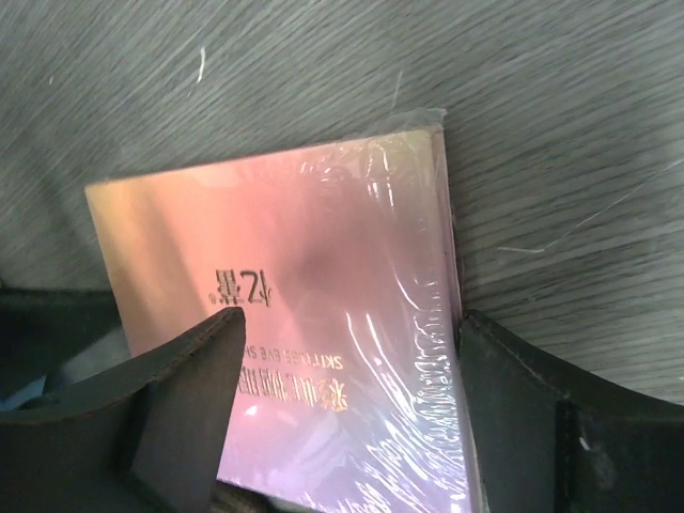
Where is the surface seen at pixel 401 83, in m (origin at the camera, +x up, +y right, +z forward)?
(0.052, 0.018, 0.139)

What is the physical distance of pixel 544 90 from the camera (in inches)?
4.73

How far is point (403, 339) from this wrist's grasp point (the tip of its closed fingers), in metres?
0.02

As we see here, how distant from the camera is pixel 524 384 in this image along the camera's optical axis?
0.09m

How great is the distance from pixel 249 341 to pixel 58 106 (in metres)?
0.15

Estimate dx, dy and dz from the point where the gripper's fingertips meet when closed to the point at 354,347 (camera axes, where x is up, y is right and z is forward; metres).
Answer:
(-0.012, 0.003, 0.013)

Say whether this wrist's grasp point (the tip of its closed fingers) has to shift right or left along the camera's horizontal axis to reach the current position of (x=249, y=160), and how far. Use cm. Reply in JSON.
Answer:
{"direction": "left", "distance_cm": 3.4}

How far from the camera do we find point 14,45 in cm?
23.4

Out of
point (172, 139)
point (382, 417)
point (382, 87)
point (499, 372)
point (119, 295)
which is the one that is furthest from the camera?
point (119, 295)

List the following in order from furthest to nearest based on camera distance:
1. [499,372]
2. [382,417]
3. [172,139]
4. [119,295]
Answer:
1. [119,295]
2. [172,139]
3. [382,417]
4. [499,372]

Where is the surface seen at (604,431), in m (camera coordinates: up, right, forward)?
(-0.023, 0.035, 0.060)

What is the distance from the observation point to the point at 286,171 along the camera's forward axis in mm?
158

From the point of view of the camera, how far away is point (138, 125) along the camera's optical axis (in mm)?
204

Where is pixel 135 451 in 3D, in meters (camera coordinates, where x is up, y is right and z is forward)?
(-0.032, -0.034, 0.077)

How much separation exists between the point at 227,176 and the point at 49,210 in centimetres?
14.9

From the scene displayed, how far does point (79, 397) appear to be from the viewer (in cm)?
7.8

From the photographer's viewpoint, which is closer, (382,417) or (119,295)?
(382,417)

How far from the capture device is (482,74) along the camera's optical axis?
127 millimetres

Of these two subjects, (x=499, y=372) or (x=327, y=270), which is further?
(x=327, y=270)

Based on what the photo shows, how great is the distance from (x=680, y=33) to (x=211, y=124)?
0.15 metres

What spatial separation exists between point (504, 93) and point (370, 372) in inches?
3.88

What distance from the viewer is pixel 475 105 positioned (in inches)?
5.12

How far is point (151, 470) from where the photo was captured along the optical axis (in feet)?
0.27

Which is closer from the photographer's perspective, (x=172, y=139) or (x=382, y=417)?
(x=382, y=417)

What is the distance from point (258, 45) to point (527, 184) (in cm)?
10.3

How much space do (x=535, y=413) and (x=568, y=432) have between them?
0.042 feet

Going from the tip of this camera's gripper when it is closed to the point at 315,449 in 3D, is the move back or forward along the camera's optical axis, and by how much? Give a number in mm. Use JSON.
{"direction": "forward", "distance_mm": 35}
